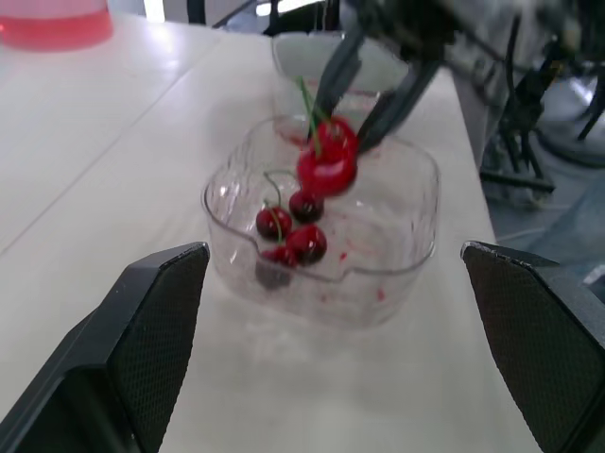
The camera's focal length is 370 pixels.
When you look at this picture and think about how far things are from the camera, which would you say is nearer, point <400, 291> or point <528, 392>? point <528, 392>
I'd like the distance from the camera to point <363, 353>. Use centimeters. 24
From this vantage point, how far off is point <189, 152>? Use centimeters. 38
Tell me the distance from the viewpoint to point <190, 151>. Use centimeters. 38
